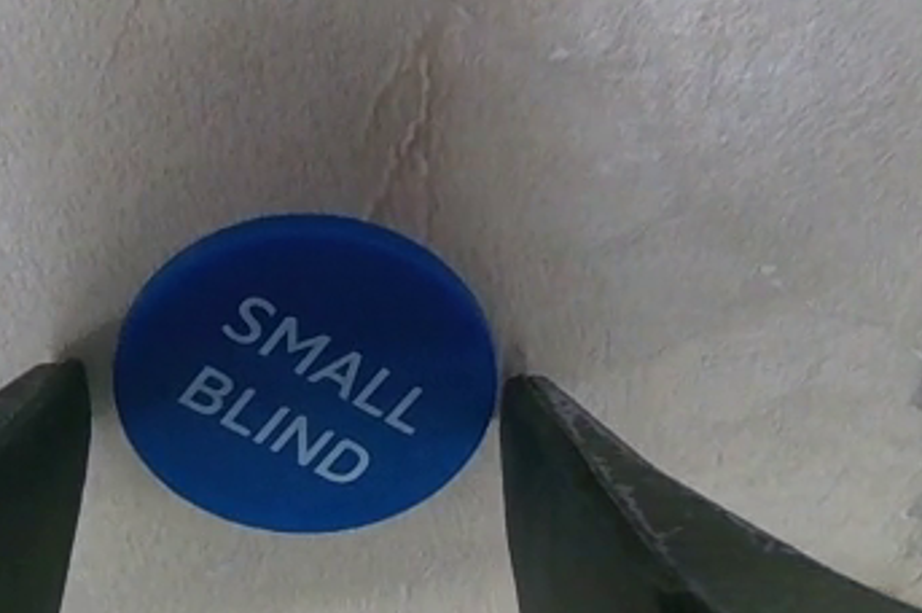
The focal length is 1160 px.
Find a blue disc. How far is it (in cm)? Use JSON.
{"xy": [307, 385], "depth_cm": 14.5}
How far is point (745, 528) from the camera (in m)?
0.091
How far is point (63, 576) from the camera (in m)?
0.135
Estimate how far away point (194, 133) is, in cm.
13.4
